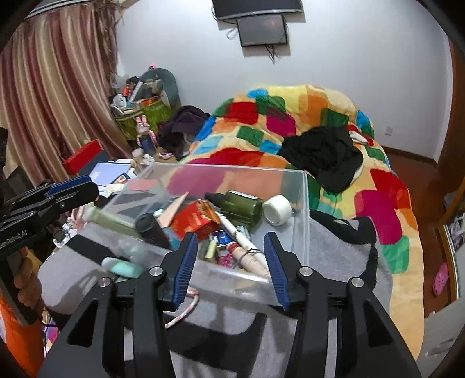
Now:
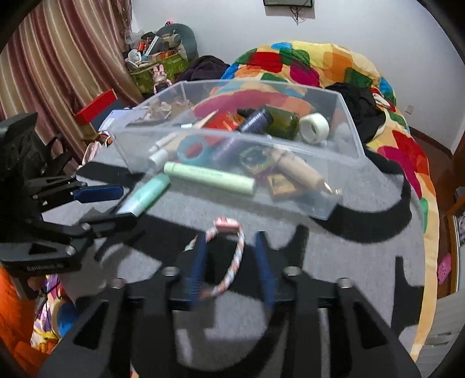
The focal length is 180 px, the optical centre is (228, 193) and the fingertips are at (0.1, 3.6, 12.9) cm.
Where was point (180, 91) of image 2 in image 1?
[153, 173]
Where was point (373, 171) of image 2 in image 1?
[337, 248]
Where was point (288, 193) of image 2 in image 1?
[249, 287]
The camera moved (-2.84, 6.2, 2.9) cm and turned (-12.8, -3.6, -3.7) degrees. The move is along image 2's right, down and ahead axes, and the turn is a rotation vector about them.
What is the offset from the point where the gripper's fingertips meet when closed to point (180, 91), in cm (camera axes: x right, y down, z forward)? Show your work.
In image 1: (153, 173)
Lens distortion: too large to triangulate
Estimated depth ~ 26.4 cm
Right of the camera ~ -8.2 cm
Down from the camera ~ -17.3 cm
Offset = (right, down, depth) - fingertips = (-8.2, -17.3, 26.4) - (0.1, 3.6, 12.9) = (-8.3, -20.9, 13.5) cm
Would closing now pinch that exact spot? no
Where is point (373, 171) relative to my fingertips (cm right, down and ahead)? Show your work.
In image 1: (337, 248)
Lens distortion: too large to triangulate
Estimated depth ~ 16.7 cm
Right of the camera ~ 17.8 cm
Down from the camera ~ -2.6 cm
Offset = (right, down, depth) - fingertips = (17.8, -2.6, 16.7) - (0.1, 3.6, 12.9) = (17.7, -6.2, 3.8) cm
Would closing now pinch that exact spot? no
